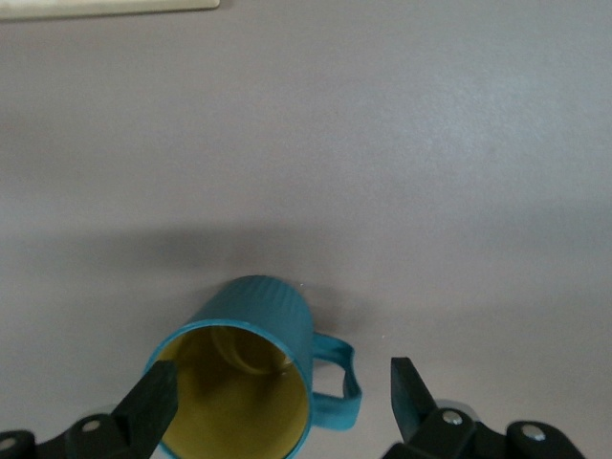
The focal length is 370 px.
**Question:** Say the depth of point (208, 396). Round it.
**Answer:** 8 inches

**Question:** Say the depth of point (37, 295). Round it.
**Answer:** 10 inches

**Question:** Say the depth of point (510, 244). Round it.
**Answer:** 10 inches

